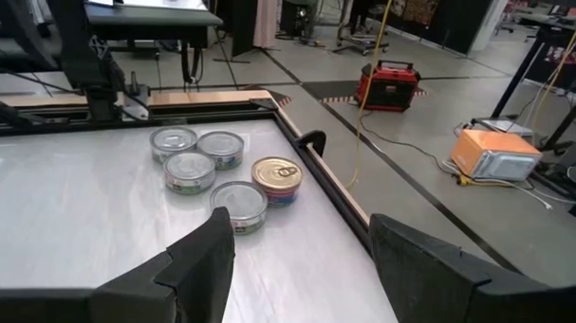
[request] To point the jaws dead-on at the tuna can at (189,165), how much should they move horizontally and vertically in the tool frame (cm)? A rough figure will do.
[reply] left by 16, then down by 12
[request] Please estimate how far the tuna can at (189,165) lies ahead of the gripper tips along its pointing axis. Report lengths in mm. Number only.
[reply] 392
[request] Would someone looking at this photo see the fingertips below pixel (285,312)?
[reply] no
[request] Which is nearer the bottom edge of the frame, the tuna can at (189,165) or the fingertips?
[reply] the fingertips
